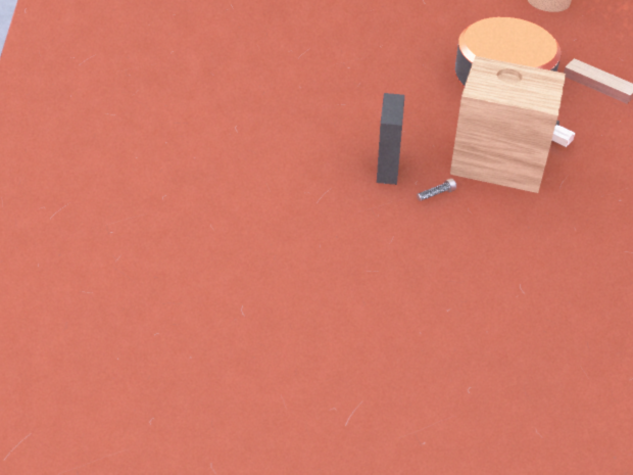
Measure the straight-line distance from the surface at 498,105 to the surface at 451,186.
3in
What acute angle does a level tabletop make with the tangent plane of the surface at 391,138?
90 degrees
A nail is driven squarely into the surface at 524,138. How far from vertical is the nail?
90 degrees
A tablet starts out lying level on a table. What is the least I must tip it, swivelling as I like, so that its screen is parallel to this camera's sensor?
44 degrees
